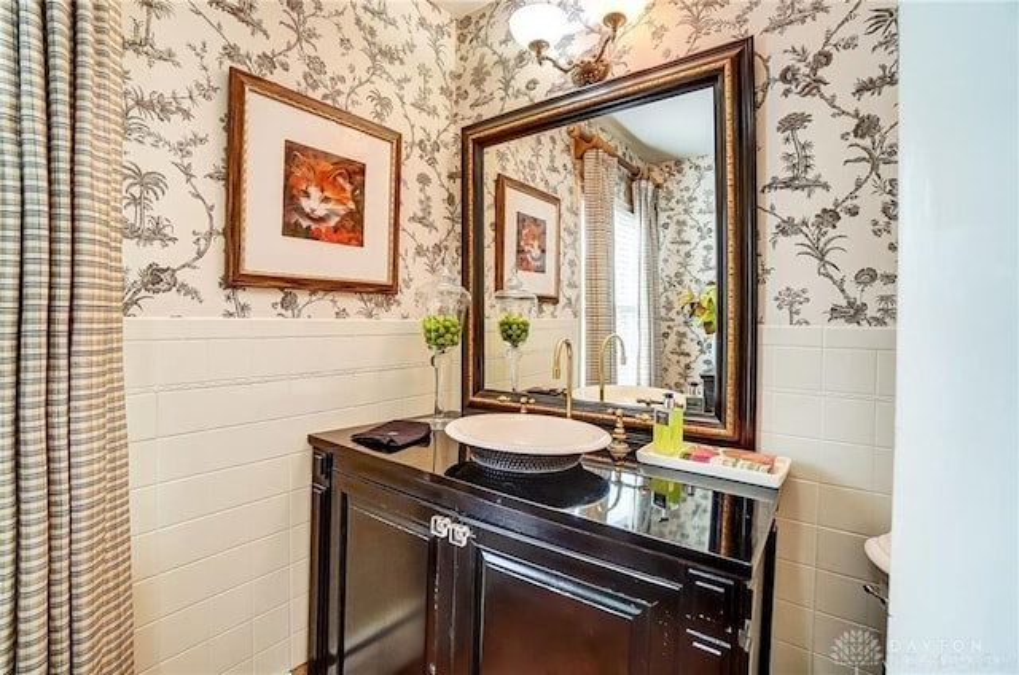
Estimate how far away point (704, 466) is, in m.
1.135
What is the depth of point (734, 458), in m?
1.189
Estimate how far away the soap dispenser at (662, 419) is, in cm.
124.8
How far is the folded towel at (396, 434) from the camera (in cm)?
143.7
